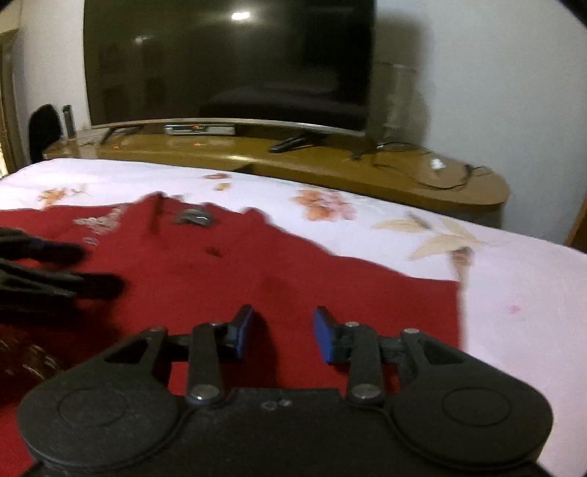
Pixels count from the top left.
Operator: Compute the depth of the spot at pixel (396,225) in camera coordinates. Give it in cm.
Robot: about 26.4 centimetres
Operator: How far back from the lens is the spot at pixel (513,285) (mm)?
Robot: about 193 millimetres
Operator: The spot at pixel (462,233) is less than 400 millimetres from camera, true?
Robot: yes
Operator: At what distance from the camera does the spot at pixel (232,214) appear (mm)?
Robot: about 256 millimetres
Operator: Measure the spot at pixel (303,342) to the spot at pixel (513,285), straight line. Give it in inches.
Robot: about 8.5 inches
